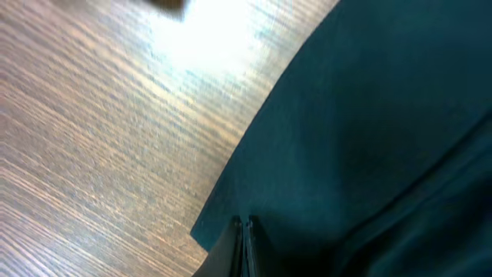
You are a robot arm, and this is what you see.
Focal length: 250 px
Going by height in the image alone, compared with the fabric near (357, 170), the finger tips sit lower.
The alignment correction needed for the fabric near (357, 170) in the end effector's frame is 45 mm to the right and 18 mm up.
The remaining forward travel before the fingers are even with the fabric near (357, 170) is 13 mm.
